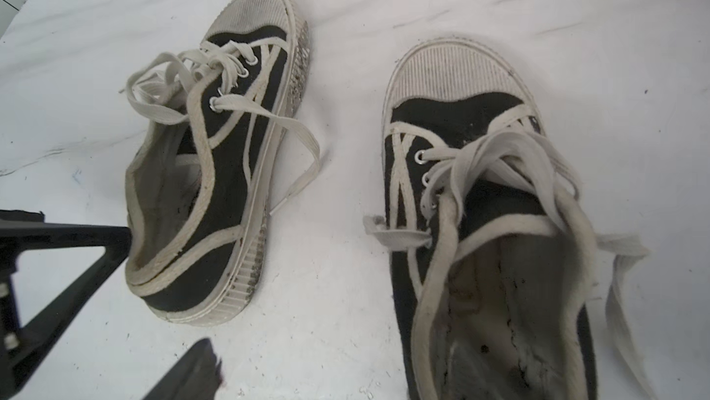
To face the shoe at pixel column 219, row 96 head-on, the hand should translate 8 cm left and 3 cm up.
Counting only the direction the gripper points, the shoe at pixel column 219, row 96 is ahead of the jaw tips by 17 cm.
